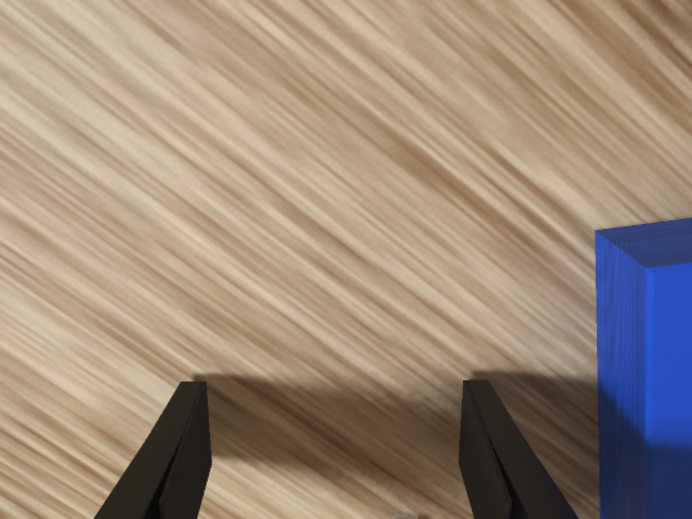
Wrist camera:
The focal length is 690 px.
What's the camera depth reading for the block at (667, 382)?
A. 19.7cm
B. 13.8cm
Answer: B
What's the camera depth reading for pixel (277, 304)?
A. 16.0cm
B. 28.5cm
Answer: A
What's the camera depth reading for pixel (686, 99)?
A. 32.4cm
B. 14.8cm
C. 71.0cm
Answer: B
